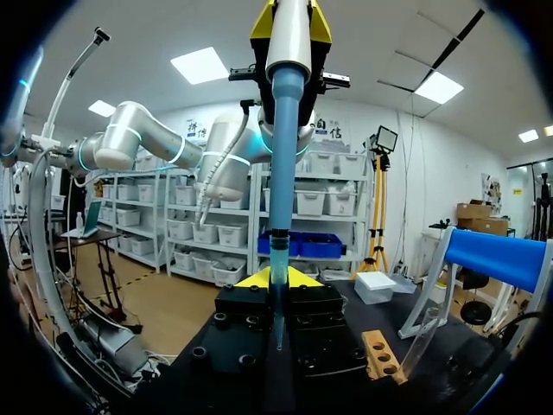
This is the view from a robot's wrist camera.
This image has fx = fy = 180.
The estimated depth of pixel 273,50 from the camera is 0.073 metres.
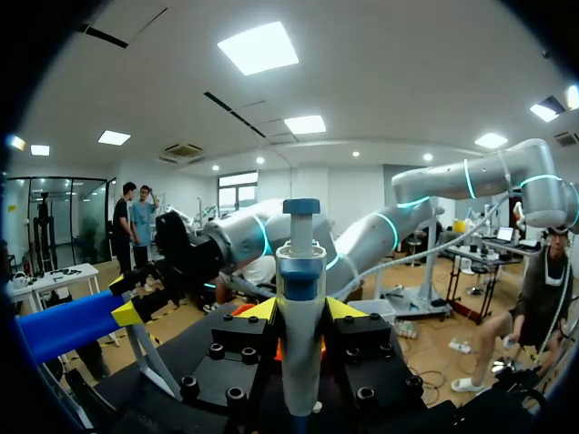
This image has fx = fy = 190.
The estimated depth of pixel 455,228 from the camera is 3.399 metres.
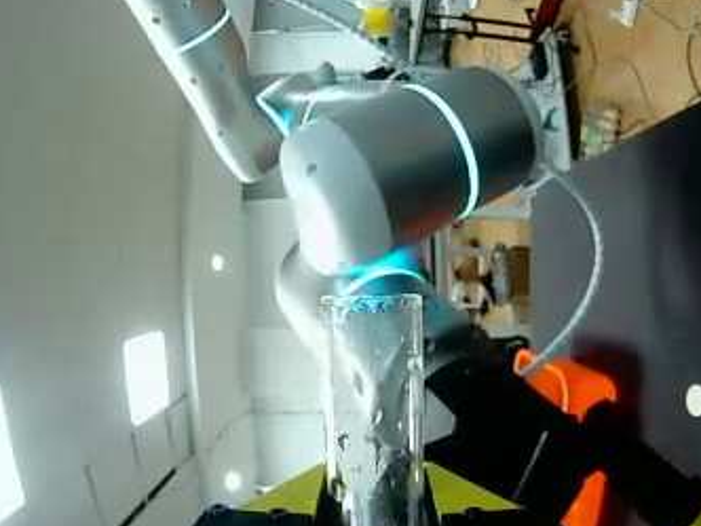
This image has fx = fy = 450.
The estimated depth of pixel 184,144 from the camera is 3.842 metres.
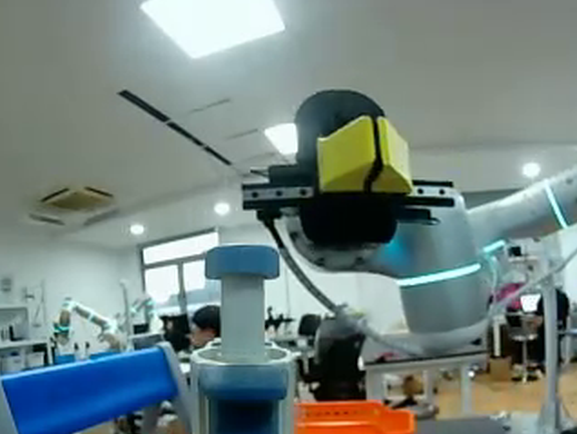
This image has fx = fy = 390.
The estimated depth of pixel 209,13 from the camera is 1.814 metres.
